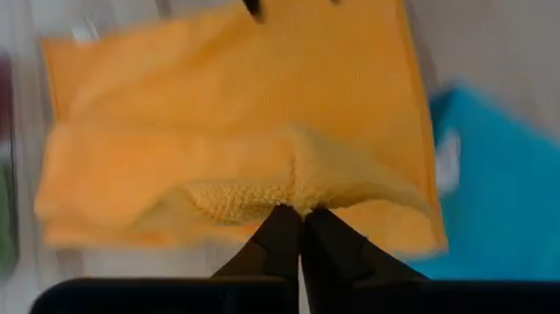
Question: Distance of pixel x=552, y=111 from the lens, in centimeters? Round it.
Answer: 20cm

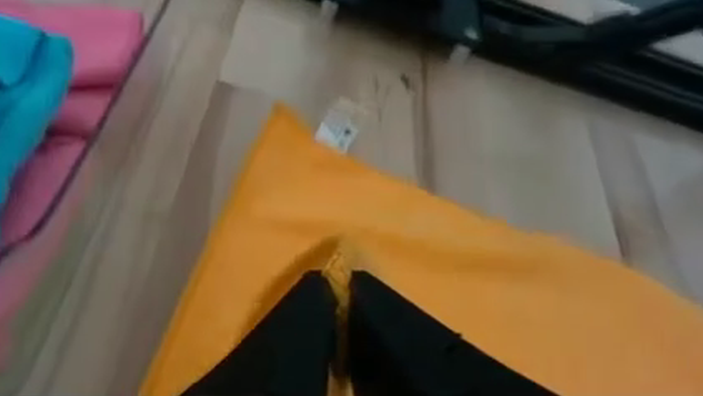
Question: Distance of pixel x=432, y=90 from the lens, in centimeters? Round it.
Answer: 39cm

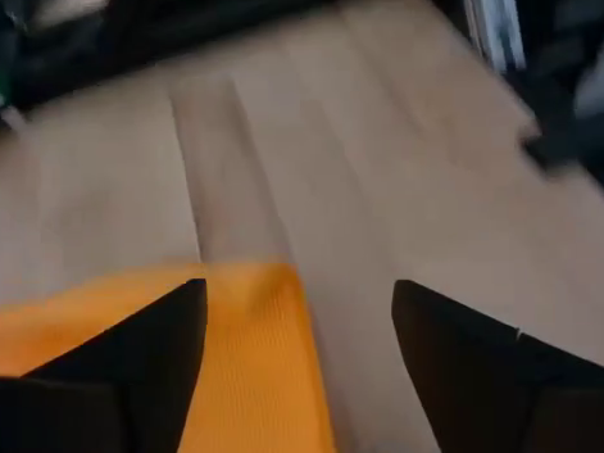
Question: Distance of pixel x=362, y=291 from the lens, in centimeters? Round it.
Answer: 19cm

